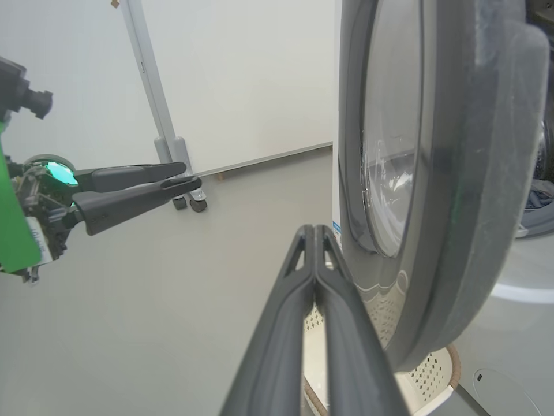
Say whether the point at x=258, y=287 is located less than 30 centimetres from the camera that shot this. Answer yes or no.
No.
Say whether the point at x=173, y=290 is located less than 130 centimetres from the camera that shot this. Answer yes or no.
Yes.
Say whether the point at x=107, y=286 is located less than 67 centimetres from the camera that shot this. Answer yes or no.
No.
